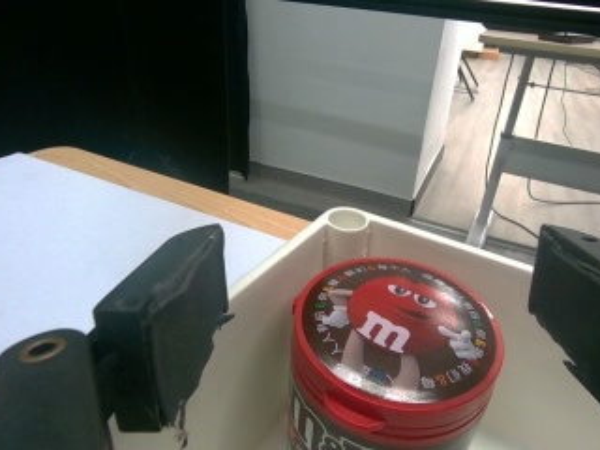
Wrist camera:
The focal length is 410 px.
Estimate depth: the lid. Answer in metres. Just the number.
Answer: 0.115
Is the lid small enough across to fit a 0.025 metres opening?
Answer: No.
